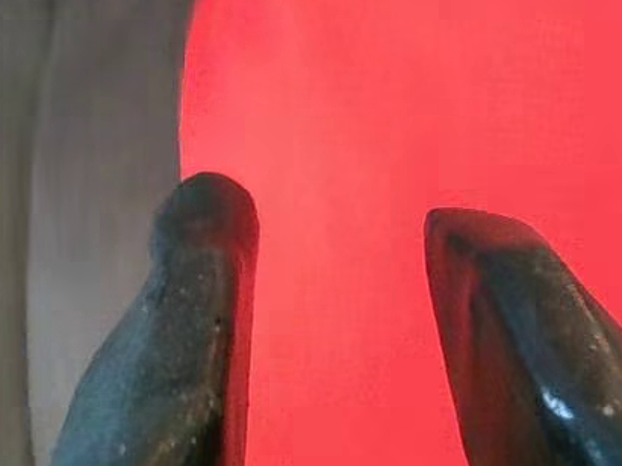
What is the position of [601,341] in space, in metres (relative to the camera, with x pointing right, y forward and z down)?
(0.029, 0.063, 0.011)

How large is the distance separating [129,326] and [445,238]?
0.04 meters

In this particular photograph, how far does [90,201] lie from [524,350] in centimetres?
39.0

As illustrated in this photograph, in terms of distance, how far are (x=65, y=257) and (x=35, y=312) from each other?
38 mm

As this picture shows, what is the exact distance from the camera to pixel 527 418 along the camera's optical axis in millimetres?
63

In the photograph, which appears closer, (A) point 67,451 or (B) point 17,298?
(A) point 67,451

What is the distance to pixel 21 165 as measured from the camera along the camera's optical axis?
0.45 m

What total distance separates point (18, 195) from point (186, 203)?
40.1cm

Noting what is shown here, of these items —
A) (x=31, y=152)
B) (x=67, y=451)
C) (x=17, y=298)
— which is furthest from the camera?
(x=31, y=152)

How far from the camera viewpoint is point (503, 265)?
72mm

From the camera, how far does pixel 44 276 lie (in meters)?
0.40

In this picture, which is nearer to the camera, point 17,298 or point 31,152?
point 17,298

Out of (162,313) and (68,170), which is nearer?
(162,313)

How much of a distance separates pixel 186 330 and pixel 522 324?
0.04 m

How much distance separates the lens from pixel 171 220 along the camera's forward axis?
8.2cm

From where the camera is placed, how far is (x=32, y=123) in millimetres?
469

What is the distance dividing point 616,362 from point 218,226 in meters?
0.05

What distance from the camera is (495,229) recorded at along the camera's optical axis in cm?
8.0

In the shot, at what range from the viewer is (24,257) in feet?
1.35

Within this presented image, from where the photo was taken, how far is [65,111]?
466mm

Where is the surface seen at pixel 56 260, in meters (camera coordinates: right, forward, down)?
(-0.166, 0.402, 0.018)

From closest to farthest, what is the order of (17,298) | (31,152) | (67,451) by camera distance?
1. (67,451)
2. (17,298)
3. (31,152)

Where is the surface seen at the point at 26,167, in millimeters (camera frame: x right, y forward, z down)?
(-210, 448, -49)
